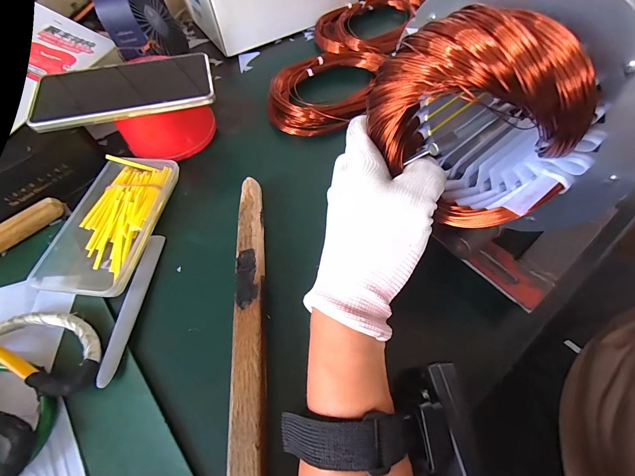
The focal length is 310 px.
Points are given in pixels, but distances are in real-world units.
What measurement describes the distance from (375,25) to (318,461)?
58.3cm

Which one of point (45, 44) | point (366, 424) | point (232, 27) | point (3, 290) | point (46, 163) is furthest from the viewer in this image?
point (232, 27)

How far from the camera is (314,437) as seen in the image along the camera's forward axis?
16.0 centimetres

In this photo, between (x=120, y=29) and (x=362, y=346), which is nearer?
(x=362, y=346)

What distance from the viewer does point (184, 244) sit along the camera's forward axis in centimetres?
30.1

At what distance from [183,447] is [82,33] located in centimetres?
45.0

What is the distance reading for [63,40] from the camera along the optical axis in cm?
35.3

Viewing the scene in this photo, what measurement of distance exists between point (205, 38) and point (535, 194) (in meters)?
0.531

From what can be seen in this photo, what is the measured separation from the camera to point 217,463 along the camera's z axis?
0.676ft

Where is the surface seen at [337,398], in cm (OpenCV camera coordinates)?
(1.0, 8.3, 16.1)

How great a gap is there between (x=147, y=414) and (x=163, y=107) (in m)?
0.261

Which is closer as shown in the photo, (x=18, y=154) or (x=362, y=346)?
(x=362, y=346)

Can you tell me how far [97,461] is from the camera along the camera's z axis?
216 millimetres

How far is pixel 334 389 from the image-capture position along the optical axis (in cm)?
16.1

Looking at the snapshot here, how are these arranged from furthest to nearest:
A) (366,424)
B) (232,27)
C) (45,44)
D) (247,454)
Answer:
(232,27) → (45,44) → (247,454) → (366,424)

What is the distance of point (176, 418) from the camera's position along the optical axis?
22.1 centimetres

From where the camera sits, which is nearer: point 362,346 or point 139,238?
point 362,346

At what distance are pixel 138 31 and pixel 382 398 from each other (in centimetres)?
44.0

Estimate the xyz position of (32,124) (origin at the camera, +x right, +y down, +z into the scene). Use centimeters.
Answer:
(-25.5, -10.2, 27.9)

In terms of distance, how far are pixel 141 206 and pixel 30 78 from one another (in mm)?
182

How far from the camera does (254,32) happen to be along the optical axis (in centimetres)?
45.6

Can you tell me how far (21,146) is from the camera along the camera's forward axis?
0.284m

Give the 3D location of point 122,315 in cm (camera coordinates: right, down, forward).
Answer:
(-16.3, 6.5, 25.9)
